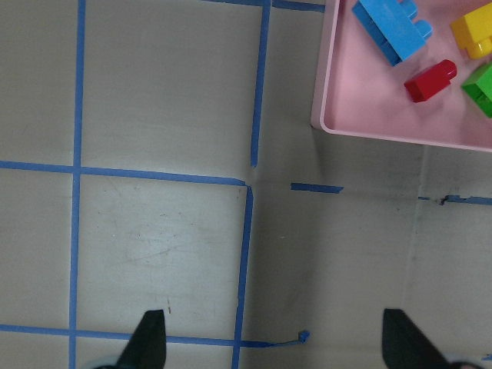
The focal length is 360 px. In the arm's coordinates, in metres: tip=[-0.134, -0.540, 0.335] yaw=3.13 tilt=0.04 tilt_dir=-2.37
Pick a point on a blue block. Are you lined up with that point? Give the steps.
Blue block: pixel (385, 18)
Spot straight below the gripper: (251, 207)
Error right in the image ≈ 0.167 m
Error up in the image ≈ 0.236 m
Image right, in the arm's axes = (cos(yaw), sin(yaw)) = (cos(3.13), sin(3.13)) = (-1.000, 0.012)
Image up, in the arm's axes = (-sin(yaw), cos(yaw)) = (-0.012, -1.000)
Move = error right · image right + error up · image up = 0.167 · (-1.000, 0.012) + 0.236 · (-0.012, -1.000) = (-0.170, -0.234) m
Target = tip + move = (-0.134, -0.540) + (-0.170, -0.234) = (-0.304, -0.774) m
Length of the move = √((-0.170)² + (-0.234)²) = 0.289 m
Lined up (within 0.02 m)? 0.289 ≥ 0.02, so no
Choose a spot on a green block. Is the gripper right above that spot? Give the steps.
Green block: pixel (477, 86)
Spot straight below the gripper: (251, 207)
Error right in the image ≈ 0.292 m
Error up in the image ≈ 0.154 m
Image right, in the arm's axes = (cos(yaw), sin(yaw)) = (cos(3.13), sin(3.13)) = (-1.000, 0.012)
Image up, in the arm's axes = (-sin(yaw), cos(yaw)) = (-0.012, -1.000)
Move = error right · image right + error up · image up = 0.292 · (-1.000, 0.012) + 0.154 · (-0.012, -1.000) = (-0.294, -0.150) m
Target = tip + move = (-0.134, -0.540) + (-0.294, -0.150) = (-0.428, -0.690) m
Length of the move = √((-0.294)² + (-0.150)²) = 0.330 m
Lined up (within 0.02 m)? 0.330 ≥ 0.02, so no
